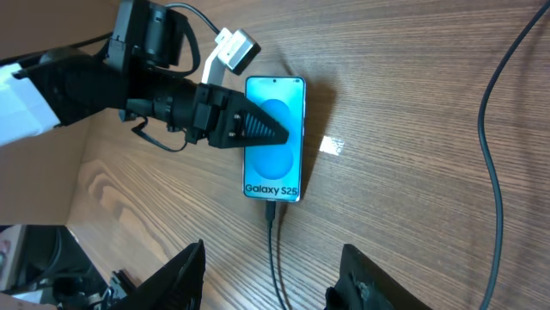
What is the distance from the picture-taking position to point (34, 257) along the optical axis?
150.5 centimetres

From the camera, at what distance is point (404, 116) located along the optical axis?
0.912 feet

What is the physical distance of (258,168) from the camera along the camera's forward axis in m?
0.336

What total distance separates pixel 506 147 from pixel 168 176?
1.619 ft

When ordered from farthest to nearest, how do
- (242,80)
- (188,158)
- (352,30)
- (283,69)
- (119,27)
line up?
1. (188,158)
2. (242,80)
3. (283,69)
4. (352,30)
5. (119,27)

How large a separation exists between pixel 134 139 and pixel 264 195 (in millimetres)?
433

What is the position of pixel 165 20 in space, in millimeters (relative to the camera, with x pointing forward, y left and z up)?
(295, 114, 143)

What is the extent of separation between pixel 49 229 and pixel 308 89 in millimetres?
1813

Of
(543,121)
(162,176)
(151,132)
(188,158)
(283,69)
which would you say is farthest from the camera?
(151,132)

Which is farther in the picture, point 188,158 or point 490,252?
point 188,158

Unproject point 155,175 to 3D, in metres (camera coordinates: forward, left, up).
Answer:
(0.552, 0.231, -0.042)

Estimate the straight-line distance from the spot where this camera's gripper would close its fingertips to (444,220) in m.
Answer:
0.214

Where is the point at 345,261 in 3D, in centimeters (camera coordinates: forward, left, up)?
(8.9, -2.3, -3.4)

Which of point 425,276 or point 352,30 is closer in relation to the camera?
point 425,276

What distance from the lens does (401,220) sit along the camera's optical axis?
0.265 metres

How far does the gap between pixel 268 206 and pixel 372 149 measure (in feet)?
0.457

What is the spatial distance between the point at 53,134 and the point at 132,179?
344mm

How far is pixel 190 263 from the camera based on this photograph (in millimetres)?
79

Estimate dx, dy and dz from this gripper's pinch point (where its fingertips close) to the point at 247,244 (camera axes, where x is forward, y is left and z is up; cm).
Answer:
(28.5, 3.3, -8.9)

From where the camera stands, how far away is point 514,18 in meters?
0.235

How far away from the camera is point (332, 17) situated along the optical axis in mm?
350

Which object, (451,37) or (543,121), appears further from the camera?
(451,37)

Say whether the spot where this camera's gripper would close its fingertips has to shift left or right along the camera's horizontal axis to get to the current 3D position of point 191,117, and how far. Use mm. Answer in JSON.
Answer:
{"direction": "left", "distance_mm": 85}

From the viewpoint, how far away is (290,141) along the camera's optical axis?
325 millimetres

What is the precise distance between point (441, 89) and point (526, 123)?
7.0 centimetres

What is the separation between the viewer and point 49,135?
750 mm

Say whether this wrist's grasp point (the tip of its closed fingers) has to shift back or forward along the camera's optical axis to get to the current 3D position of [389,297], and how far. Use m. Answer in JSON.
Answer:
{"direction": "back", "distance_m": 0.035}
